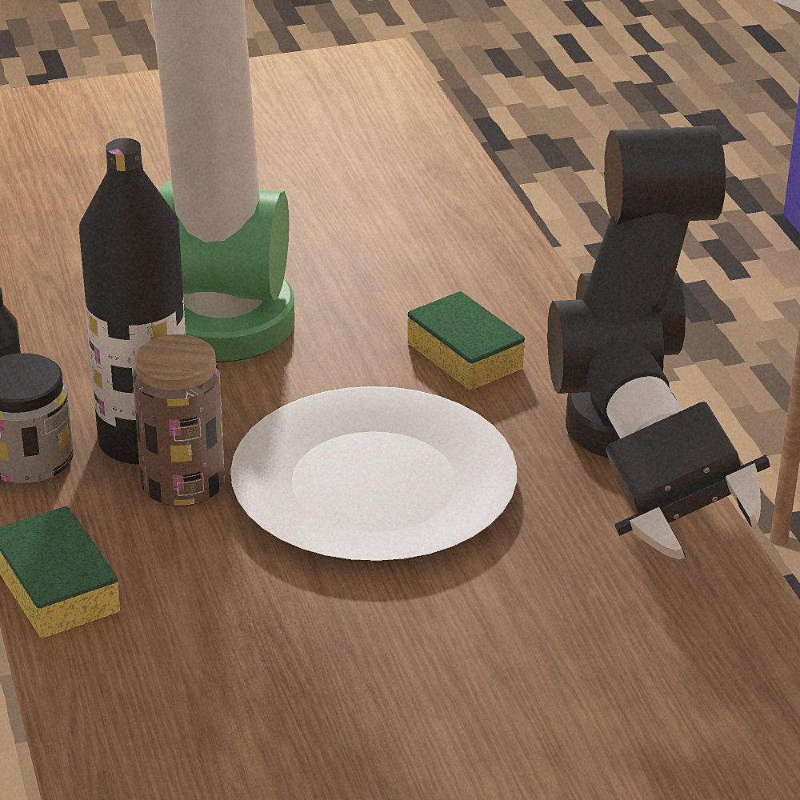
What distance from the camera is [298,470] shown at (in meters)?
1.992

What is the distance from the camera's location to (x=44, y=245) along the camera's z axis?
7.607ft

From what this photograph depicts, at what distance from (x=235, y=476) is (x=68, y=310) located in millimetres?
356

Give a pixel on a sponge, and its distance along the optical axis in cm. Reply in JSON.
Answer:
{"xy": [57, 572], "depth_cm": 181.4}

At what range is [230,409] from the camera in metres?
2.076

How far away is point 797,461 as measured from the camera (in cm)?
321.1

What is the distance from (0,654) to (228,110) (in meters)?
1.339

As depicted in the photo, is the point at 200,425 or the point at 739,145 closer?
the point at 200,425

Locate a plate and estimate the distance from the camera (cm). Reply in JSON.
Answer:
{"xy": [374, 473], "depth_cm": 198.9}

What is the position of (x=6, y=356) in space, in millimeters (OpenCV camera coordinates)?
(-361, -40, 1975)

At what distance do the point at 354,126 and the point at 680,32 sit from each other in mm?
2362

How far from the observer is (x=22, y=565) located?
182.1cm

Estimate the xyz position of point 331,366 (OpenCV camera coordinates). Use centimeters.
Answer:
(-6.8, -3.4, 213.7)

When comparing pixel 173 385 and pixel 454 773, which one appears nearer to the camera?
pixel 454 773

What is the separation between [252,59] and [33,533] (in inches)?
39.18

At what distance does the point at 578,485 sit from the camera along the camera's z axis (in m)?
1.983

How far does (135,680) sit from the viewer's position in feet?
5.791

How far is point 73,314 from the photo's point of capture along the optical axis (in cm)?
220.8

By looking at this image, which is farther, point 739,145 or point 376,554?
point 739,145
